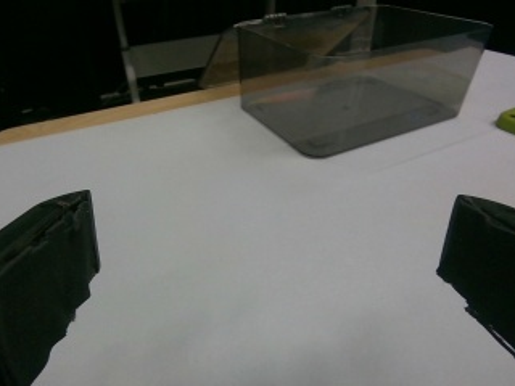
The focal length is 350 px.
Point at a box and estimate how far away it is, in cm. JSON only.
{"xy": [361, 76], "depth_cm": 30.3}
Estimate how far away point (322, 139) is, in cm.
32.6
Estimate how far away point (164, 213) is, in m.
0.282
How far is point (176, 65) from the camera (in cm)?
169.7
